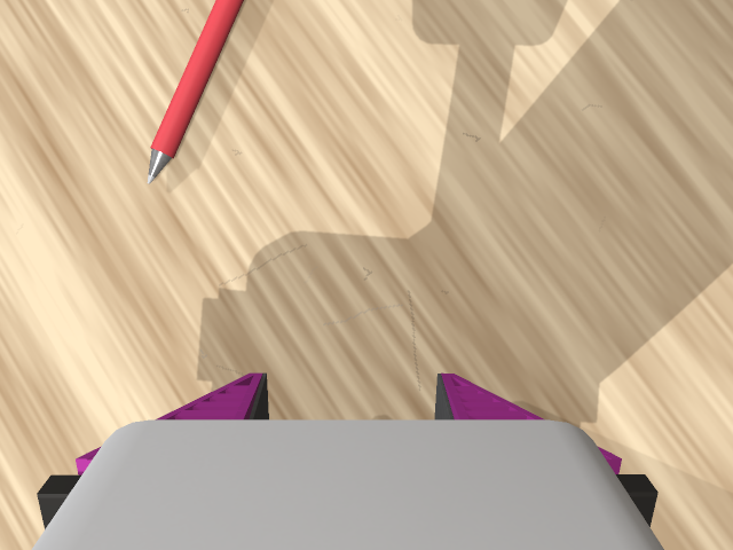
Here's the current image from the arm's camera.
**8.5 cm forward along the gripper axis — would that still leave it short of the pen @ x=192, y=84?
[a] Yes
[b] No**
b

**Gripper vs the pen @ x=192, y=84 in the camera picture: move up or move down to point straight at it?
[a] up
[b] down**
a

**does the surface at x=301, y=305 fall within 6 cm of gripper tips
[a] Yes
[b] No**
a

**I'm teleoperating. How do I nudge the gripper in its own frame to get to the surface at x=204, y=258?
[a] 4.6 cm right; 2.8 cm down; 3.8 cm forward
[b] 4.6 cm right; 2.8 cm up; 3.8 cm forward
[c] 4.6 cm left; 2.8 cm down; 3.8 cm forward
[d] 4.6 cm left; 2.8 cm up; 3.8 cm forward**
d

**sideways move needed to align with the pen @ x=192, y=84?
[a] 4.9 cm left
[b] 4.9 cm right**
a

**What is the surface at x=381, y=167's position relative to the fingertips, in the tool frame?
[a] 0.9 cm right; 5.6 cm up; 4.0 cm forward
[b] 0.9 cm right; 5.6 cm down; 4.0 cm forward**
a

